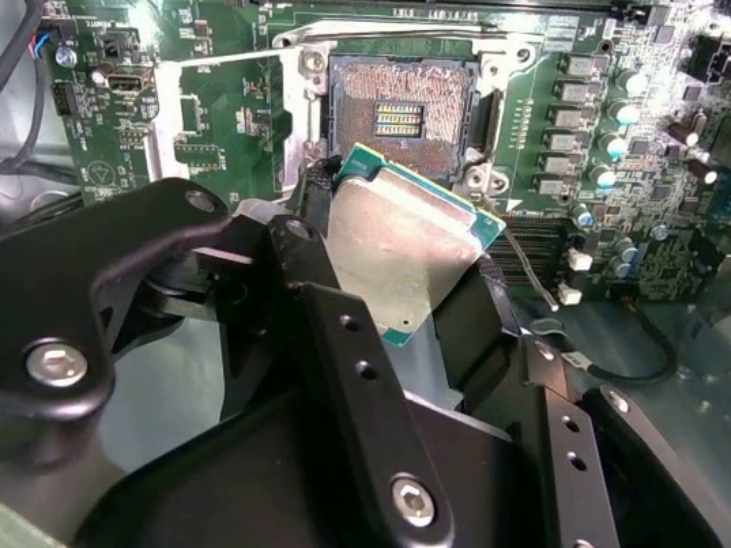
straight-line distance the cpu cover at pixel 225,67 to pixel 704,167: 207 millimetres
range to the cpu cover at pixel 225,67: 214 millimetres
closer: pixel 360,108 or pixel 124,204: pixel 124,204
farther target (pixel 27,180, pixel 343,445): pixel 27,180
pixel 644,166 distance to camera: 239 millimetres
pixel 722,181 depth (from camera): 243 millimetres
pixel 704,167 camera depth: 232 millimetres
